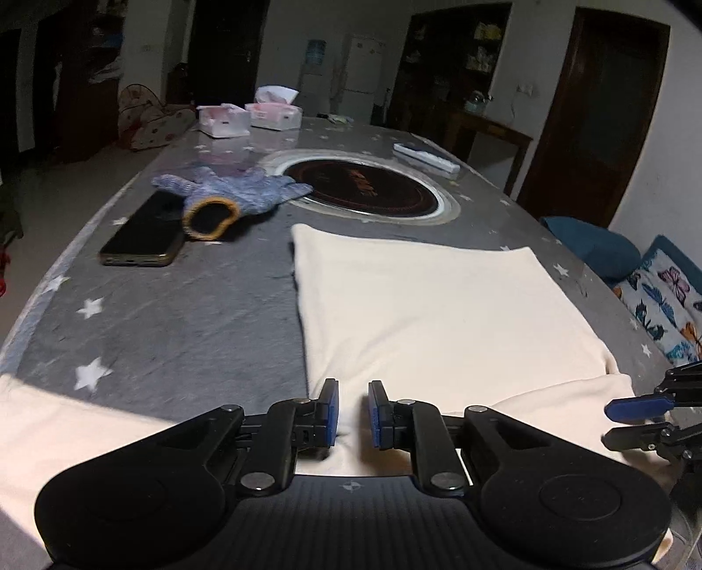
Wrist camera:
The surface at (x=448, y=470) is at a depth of 6.4 centimetres.
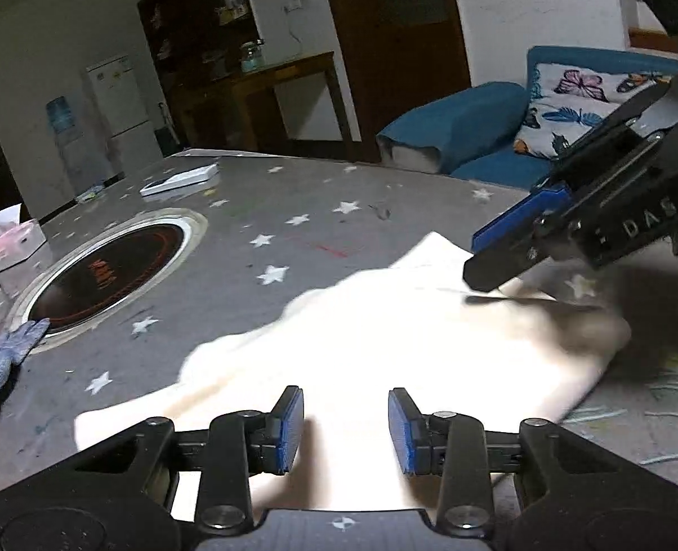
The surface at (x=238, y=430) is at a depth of 9.4 centimetres.
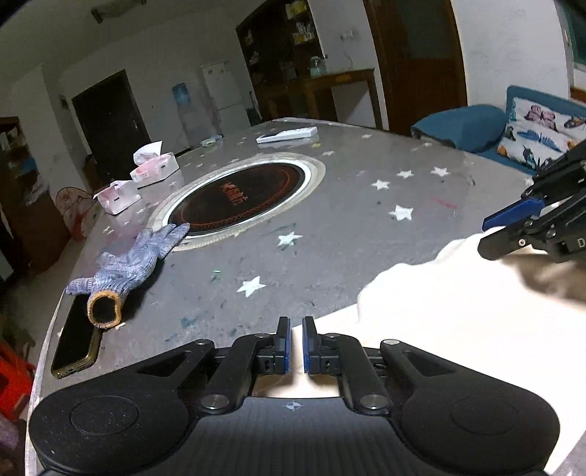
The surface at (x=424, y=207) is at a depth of 26.2 centimetres.
